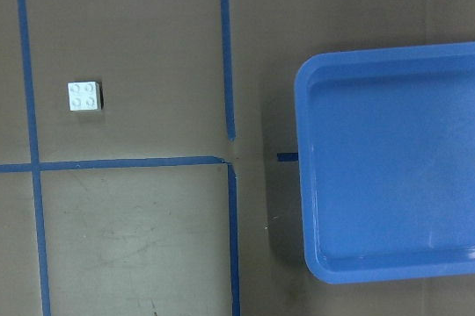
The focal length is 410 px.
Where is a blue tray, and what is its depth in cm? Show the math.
Location: (390, 117)
Endpoints: (386, 49), (401, 278)
Size in the image = √((401 − 386)² + (278 − 49)²) = 229 px
Physical size ≈ 26.6 cm
Distance from the camera = focal length × physical size / size in the image = 410 × 26.6 / 229 = 47.6 cm
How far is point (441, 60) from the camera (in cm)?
46.4
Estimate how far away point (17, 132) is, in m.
0.502
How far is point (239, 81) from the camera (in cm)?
49.4
